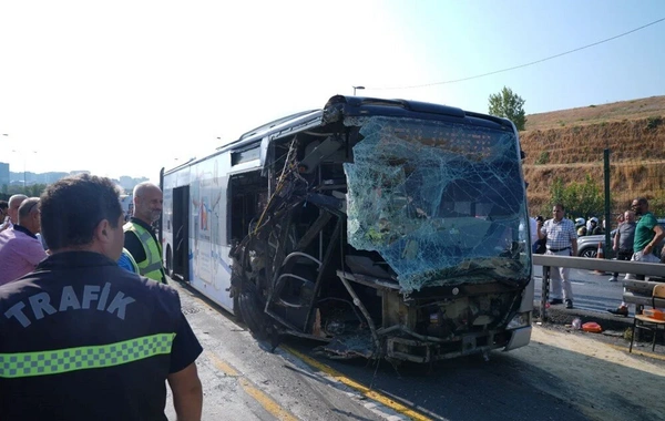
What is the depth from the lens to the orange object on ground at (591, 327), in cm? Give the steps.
Edge pixels: (581, 326), (602, 328)
Actual size across the view ≈ 31.6 cm
Size in the image = √((602 - 581)² + (328 - 326)²) = 21 px
Focal length ≈ 510 px
Depth = focal length · actual size / size in the image = 510 · 31.6 / 21 = 767.4 cm
